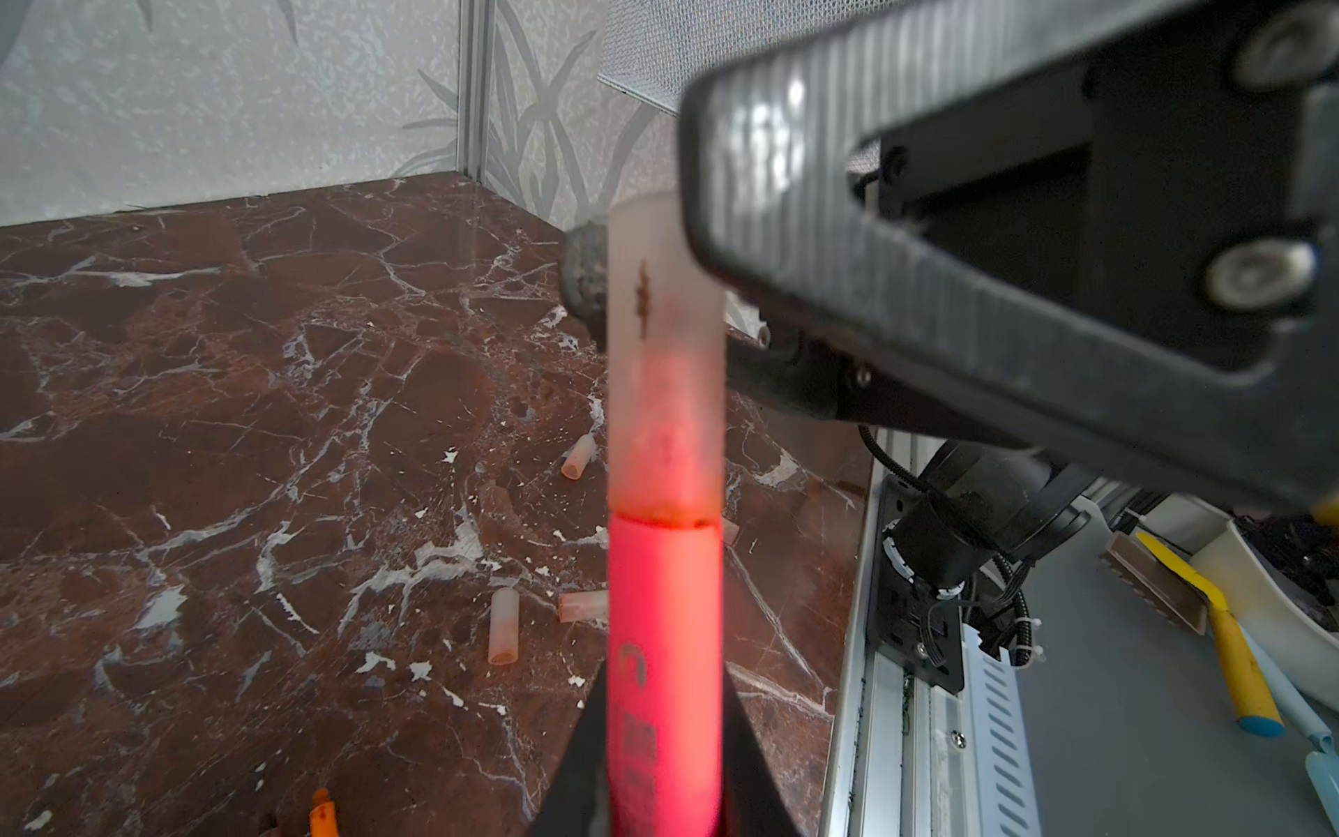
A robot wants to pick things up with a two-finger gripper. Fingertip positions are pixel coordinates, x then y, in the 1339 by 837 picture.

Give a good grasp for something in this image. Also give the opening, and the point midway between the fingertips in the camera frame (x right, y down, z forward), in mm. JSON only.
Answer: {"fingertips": [[469, 631], [536, 626]], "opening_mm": 37, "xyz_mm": [-94, 114, 269]}

